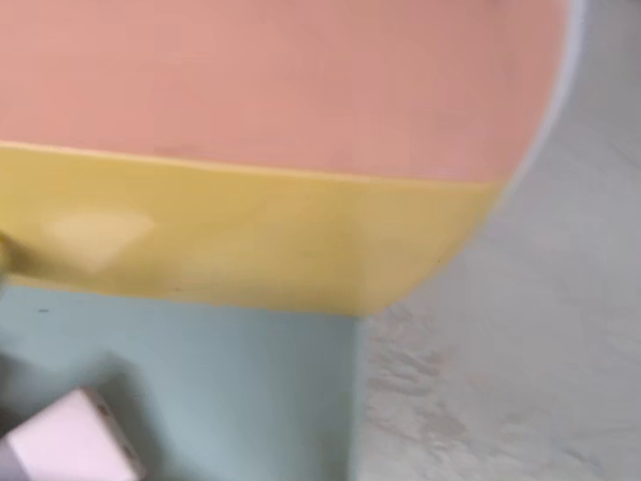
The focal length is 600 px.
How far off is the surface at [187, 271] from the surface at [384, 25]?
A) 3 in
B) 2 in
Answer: A) 3 in
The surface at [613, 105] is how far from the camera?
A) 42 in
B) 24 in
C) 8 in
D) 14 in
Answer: D) 14 in
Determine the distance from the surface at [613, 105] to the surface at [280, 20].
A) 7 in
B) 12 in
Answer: B) 12 in
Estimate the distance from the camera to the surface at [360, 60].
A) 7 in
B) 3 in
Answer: B) 3 in
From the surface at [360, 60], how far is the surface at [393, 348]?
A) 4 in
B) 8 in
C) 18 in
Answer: B) 8 in
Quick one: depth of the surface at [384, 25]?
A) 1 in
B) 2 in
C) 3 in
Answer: C) 3 in
